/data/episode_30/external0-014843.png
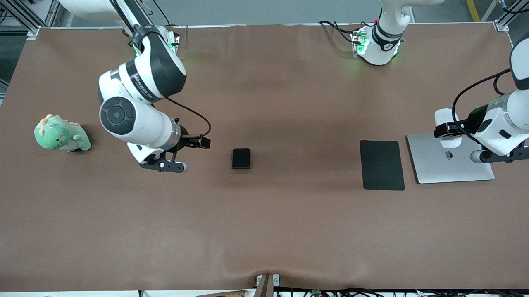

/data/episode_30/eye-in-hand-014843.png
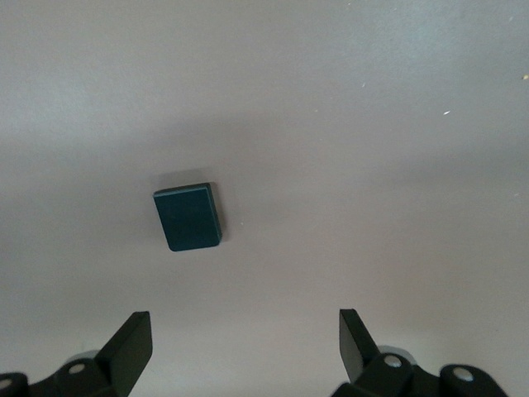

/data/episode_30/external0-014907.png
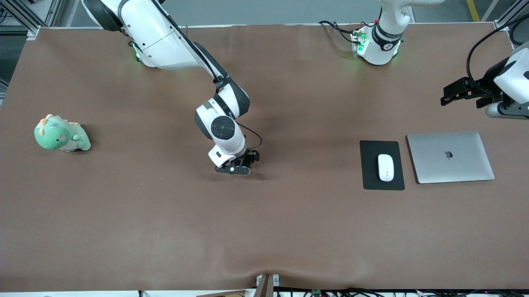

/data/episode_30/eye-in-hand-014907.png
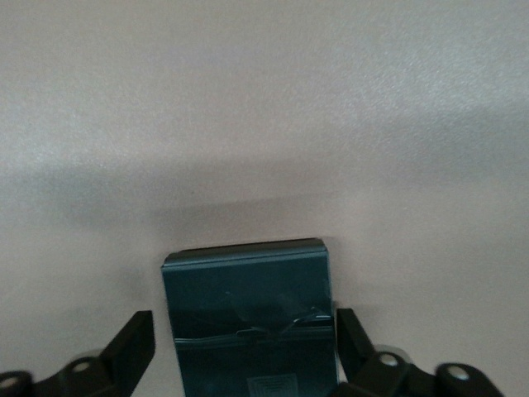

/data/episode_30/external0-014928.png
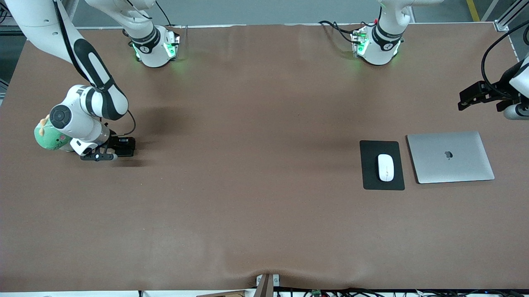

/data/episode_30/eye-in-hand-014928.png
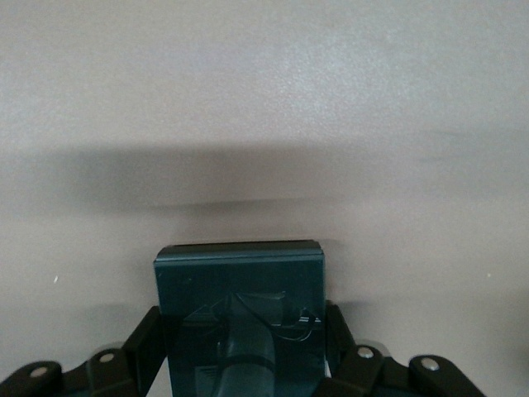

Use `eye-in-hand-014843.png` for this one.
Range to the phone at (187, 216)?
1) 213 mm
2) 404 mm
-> 2
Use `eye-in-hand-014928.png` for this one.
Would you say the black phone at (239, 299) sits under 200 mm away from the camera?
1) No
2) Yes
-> 2
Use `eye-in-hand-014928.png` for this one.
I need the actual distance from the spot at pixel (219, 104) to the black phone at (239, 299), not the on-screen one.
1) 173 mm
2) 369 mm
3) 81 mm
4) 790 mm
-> 3
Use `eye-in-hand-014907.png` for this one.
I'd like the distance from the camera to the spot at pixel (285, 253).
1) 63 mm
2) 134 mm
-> 2
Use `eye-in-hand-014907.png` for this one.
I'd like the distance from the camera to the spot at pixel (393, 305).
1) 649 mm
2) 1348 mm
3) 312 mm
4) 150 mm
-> 4
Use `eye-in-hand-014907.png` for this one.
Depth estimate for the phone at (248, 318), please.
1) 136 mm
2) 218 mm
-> 1
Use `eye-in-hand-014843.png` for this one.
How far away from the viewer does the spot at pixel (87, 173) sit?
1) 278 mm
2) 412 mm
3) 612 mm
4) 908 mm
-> 2
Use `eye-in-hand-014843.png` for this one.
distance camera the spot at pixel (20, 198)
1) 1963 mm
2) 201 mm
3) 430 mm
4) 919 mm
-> 3
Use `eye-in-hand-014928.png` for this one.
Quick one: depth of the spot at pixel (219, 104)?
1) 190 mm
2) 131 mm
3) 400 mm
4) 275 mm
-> 2
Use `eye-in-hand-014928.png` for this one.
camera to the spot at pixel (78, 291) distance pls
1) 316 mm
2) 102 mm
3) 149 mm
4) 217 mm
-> 3
